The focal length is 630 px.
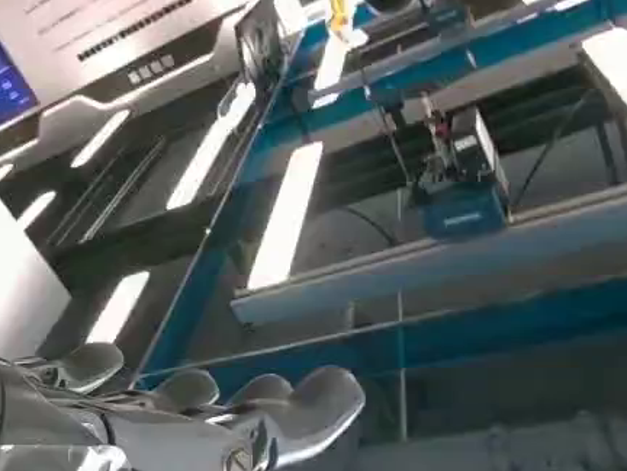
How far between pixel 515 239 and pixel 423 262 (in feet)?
1.045

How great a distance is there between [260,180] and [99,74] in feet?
9.888

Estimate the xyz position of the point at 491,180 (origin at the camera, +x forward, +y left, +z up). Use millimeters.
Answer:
(2109, -545, 173)

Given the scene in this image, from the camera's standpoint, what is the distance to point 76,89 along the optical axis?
19.787 feet

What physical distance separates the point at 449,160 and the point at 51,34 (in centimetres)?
494.6

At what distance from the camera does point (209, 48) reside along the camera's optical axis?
5899 mm

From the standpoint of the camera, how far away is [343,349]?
97.76 inches

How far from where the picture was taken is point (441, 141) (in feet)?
7.227

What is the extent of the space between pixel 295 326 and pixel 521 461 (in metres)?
1.145

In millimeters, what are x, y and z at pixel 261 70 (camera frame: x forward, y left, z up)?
(5036, 430, 1326)

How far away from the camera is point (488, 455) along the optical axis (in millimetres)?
1946

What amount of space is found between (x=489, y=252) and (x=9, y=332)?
264.6 centimetres

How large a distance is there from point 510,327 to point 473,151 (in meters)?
0.623

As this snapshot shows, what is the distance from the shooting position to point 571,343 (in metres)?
2.277

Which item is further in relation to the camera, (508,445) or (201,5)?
(201,5)

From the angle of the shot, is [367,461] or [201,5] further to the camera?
[201,5]

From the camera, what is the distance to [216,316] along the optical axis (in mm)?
2979

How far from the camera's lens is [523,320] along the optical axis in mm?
2264

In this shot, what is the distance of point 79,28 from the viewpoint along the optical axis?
5.764 m

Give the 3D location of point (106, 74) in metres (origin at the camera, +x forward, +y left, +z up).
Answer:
(6.006, 2.069, 1.613)
